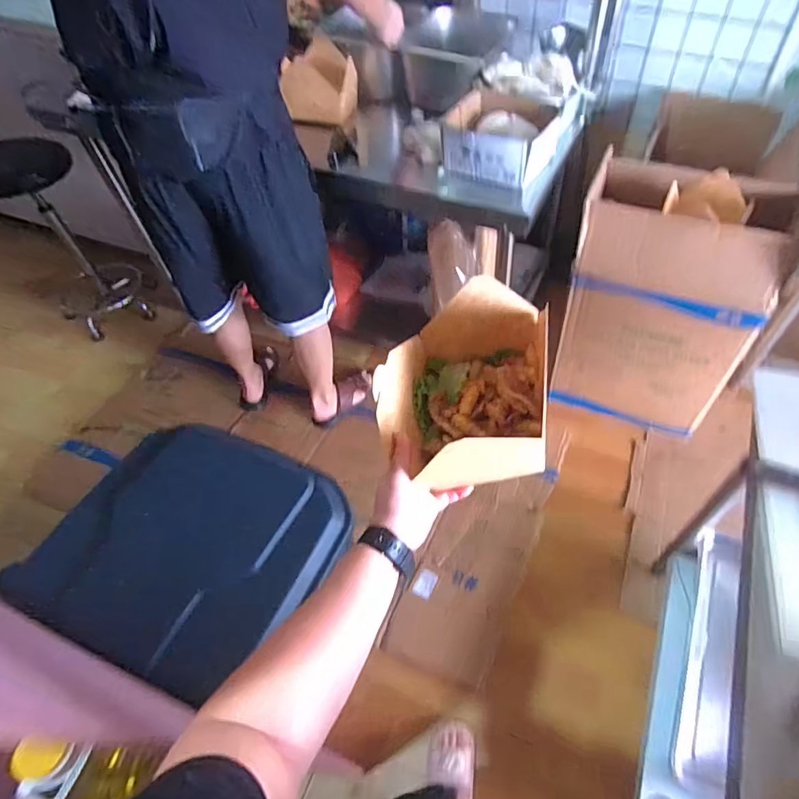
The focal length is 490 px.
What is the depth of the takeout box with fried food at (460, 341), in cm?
53.8
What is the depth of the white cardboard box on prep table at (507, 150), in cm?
114.5
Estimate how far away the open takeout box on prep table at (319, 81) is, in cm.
124.8
